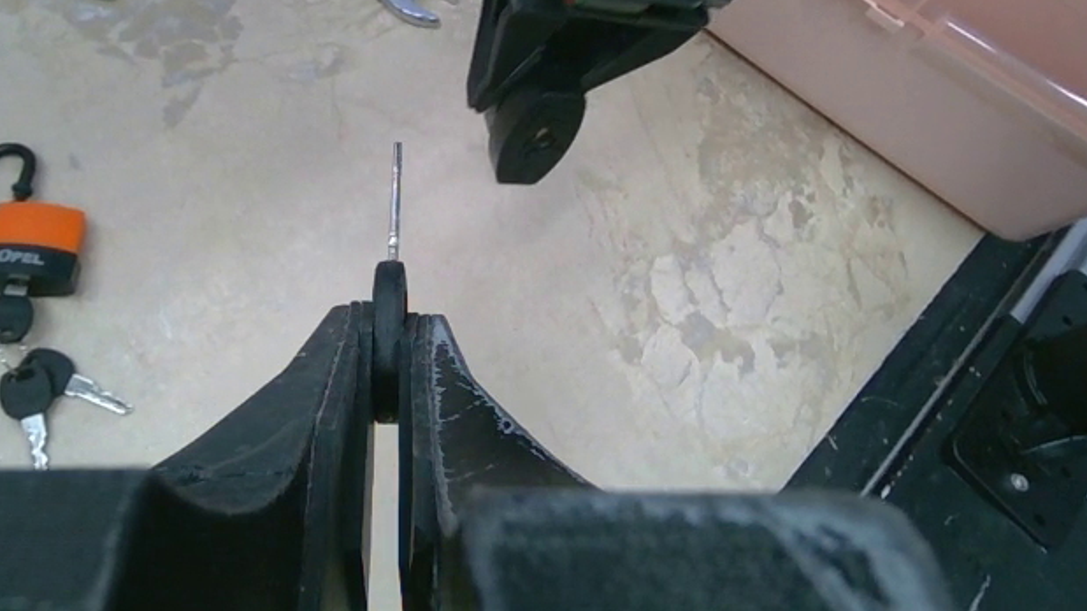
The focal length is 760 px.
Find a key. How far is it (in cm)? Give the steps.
Position in the image: (72, 385)
Edges: (31, 351), (102, 408)
Size in pixels = sqrt((102 - 31)^2 + (408 - 351)^2) = 91 px
True size: about 4.3 cm
Depth = focal length * true size / size in pixels = 760 * 4.3 / 91 = 35.9 cm
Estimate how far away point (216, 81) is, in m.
0.451
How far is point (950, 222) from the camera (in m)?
0.523
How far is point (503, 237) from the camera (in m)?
0.440
